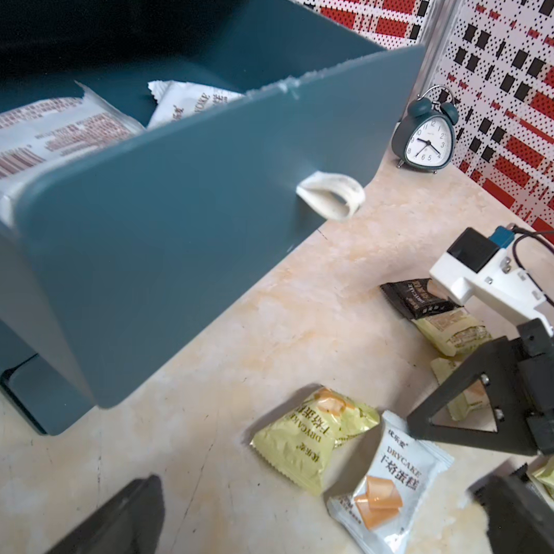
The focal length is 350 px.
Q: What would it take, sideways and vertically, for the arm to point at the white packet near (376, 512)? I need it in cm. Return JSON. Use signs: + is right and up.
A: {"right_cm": 3.6, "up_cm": -13.4}
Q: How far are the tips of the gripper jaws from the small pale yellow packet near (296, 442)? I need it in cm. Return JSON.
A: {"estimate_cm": 14.9}
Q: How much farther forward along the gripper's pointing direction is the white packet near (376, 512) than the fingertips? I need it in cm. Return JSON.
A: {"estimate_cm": 8.4}
